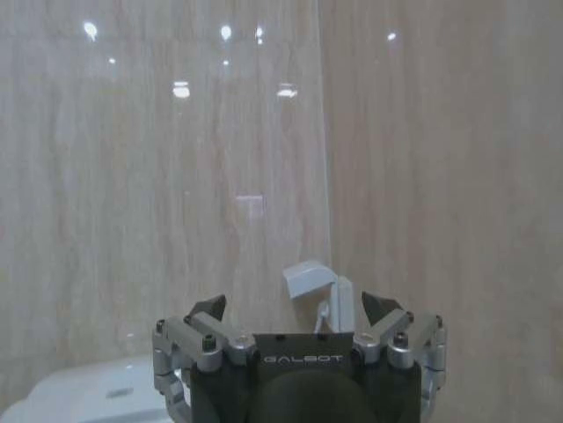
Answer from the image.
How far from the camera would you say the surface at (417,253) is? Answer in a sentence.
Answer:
The photo places the surface at (417,253) at a depth of 427 millimeters.
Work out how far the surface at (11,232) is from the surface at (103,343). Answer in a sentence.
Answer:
Taking depth into account, the surface at (11,232) and the surface at (103,343) are 284 millimeters apart.
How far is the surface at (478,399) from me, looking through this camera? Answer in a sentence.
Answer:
By my estimate, the surface at (478,399) is 324 millimeters from the camera.
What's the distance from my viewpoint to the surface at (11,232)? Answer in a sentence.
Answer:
In camera coordinates, the surface at (11,232) has a depth of 641 millimeters.
